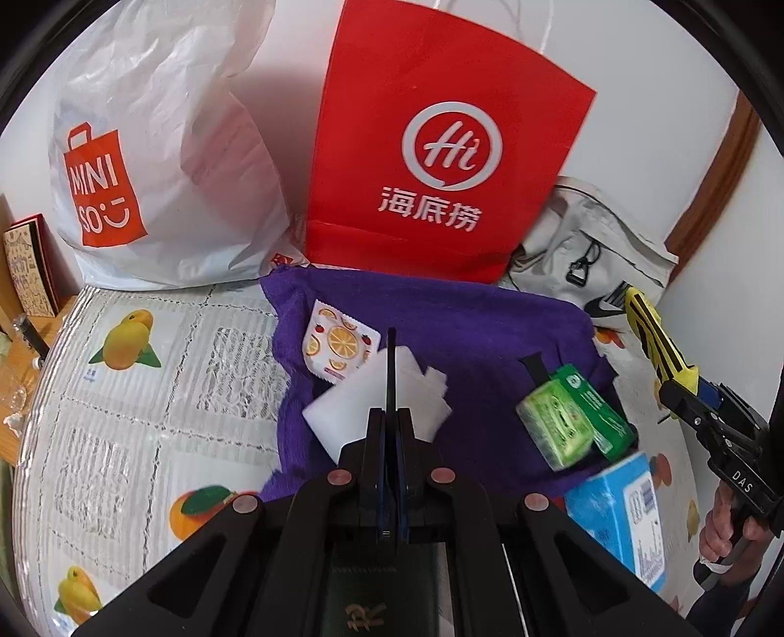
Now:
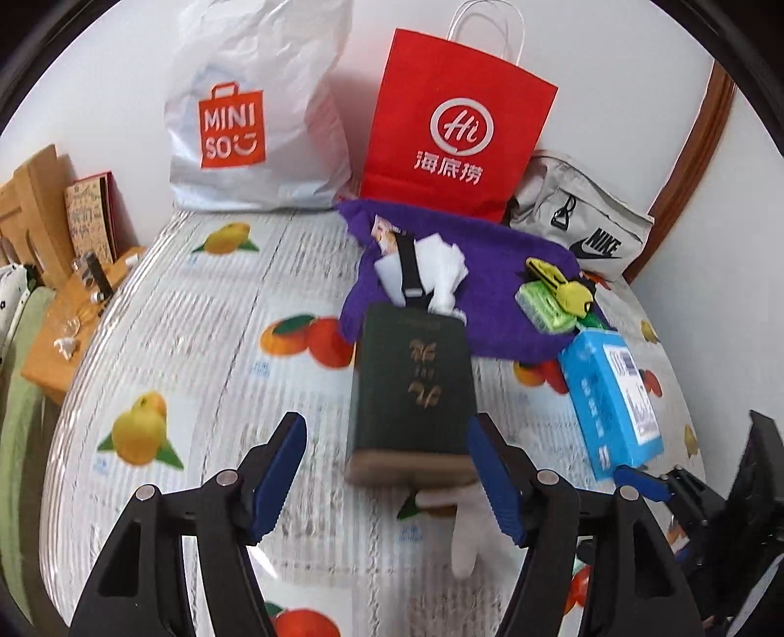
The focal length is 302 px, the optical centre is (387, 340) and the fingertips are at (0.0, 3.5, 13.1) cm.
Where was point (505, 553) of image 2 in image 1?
out of view
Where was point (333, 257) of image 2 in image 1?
[257, 373]
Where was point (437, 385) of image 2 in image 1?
out of view
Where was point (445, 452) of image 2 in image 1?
out of view
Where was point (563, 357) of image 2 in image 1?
[571, 496]
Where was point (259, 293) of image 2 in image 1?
[161, 441]
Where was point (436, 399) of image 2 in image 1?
out of view
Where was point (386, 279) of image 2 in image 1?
[323, 435]
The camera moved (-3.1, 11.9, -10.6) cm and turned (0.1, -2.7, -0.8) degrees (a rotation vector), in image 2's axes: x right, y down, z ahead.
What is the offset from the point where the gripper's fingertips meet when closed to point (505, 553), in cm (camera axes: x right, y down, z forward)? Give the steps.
Same point in image 1: out of view, so can't triangulate
Depth by eye ≈ 18.0 cm
Right of the camera ≈ 9.3 cm
Down from the camera ≈ 16.7 cm
Offset = (right, down, depth) - fingertips = (9.3, 16.7, 18.0) - (0.0, 3.5, 13.1) = (9.3, 13.2, 4.9) cm
Would closing now pinch that exact spot? no
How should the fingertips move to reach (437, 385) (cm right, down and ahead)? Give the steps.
Same point in image 1: out of view, so can't triangulate
Depth by eye ≈ 18.8 cm
Right of the camera = (x - centre x) · depth / focal length = (437 - 387) · 18.8 / 302 = 3.1 cm
Down from the camera = (y - centre y) · depth / focal length = (385 - 340) · 18.8 / 302 = 2.8 cm
Offset = (right, down, depth) - fingertips = (3.1, 2.8, 18.8) - (0.0, 3.5, 13.1) = (3.1, -0.7, 5.7) cm
Would closing now pinch that exact spot? no
